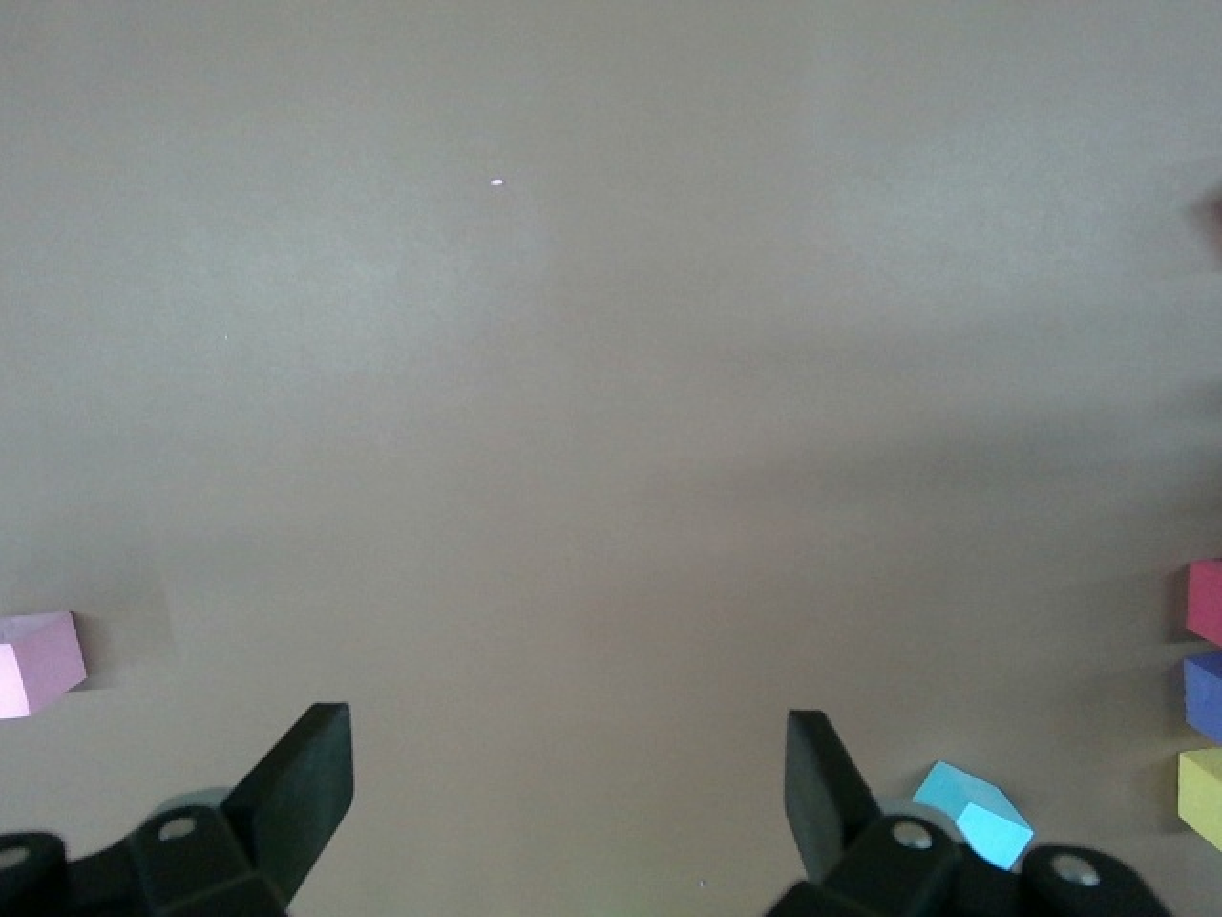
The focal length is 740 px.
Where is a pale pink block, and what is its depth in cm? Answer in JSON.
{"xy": [41, 648], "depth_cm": 56.8}
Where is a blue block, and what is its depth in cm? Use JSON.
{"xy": [978, 807], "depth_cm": 58.1}
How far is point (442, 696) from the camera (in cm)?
61.8
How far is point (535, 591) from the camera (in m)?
0.60
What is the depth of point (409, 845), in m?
0.65
